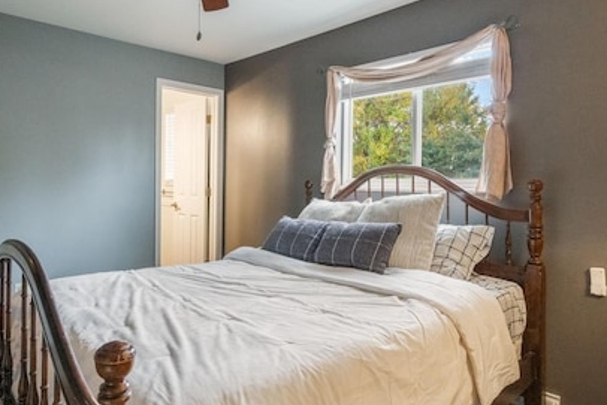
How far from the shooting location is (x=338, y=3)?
307cm

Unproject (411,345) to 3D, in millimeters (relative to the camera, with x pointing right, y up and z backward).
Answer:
(376, -505, -1587)

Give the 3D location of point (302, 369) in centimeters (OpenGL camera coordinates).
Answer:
(-1, -48, -127)

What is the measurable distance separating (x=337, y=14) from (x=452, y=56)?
3.22 ft

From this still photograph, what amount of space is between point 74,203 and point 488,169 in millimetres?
3134

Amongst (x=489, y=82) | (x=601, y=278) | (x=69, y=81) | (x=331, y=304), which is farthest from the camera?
(x=69, y=81)

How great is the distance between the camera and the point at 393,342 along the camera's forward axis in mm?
1550

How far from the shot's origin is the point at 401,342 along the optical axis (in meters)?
1.57

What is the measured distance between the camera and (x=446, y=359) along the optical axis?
171 cm

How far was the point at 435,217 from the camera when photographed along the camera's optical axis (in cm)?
251

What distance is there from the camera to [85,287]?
6.61 ft

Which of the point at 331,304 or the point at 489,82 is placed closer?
the point at 331,304

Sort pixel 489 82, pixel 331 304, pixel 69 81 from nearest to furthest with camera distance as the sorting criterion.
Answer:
pixel 331 304 < pixel 489 82 < pixel 69 81

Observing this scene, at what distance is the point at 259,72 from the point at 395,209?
225 cm

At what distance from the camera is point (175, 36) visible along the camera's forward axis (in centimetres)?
363

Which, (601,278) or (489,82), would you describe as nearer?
(601,278)

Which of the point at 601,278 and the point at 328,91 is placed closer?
the point at 601,278

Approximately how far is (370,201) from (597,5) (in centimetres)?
160

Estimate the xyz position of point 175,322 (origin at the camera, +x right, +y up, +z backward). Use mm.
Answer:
(-476, -440, -1575)

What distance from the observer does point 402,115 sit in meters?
3.21

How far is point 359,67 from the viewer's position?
332 centimetres

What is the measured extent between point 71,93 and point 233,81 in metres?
1.61

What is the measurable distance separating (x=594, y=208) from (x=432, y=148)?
3.26 ft
